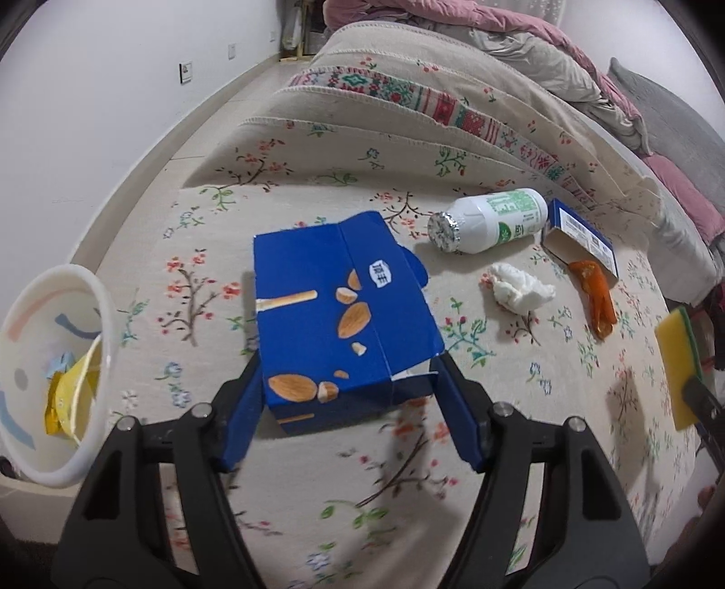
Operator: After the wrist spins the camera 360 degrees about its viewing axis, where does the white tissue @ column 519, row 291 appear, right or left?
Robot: right
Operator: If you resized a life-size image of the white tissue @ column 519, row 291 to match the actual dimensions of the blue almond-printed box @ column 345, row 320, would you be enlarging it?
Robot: yes
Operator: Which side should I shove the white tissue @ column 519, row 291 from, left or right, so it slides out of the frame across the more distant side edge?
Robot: right
